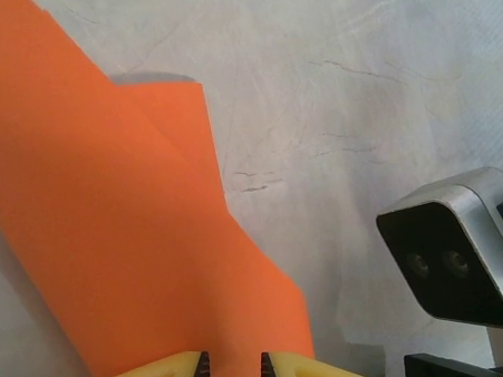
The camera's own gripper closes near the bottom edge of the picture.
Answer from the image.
Input: Tell me how to nudge the arm so it's aiming right at the partly orange paper sheet near (97, 185).
(A) 26 mm to the right, then 40 mm down
(B) 26 mm to the left, then 40 mm up
(C) 26 mm to the right, then 40 mm up
(D) 26 mm to the left, then 40 mm down
Output: B
Input: What is the depth gap between the gripper fingertips and the partly orange paper sheet near (97, 185), along the approach direction only?
Output: 8 mm
